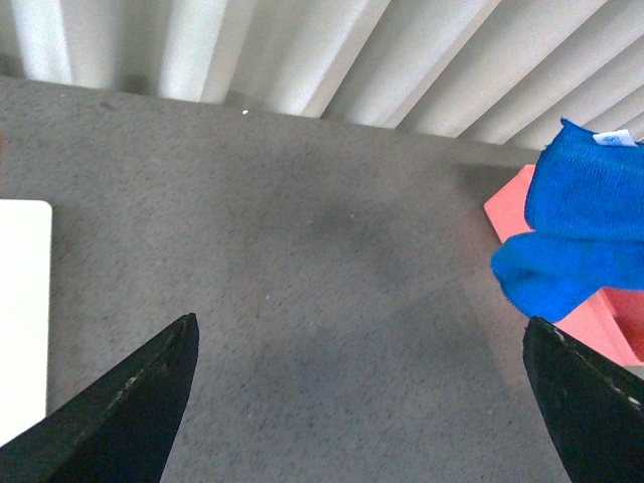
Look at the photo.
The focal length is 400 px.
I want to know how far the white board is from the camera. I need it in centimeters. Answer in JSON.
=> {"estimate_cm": 35.9}
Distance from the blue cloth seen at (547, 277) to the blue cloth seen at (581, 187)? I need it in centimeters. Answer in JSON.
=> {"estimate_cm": 8.0}
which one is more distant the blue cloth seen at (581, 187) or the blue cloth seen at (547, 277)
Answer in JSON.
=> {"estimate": "blue cloth seen at (547, 277)"}
